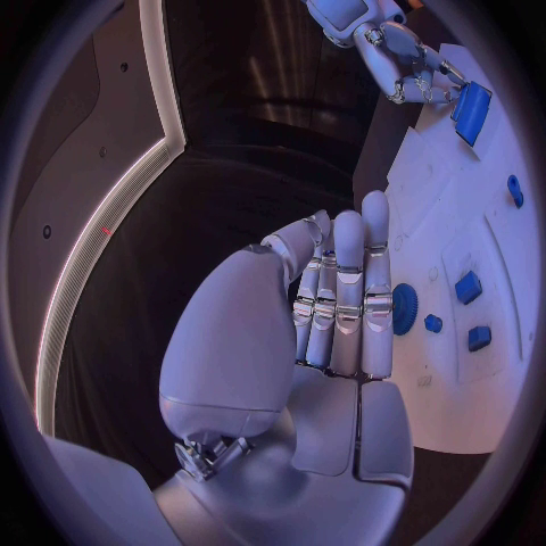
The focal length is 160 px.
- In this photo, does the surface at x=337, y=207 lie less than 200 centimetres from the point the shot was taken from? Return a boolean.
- true
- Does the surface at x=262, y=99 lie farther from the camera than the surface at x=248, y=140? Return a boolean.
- false
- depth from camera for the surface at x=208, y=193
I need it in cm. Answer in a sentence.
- The depth of the surface at x=208, y=193 is 84.1 centimetres.
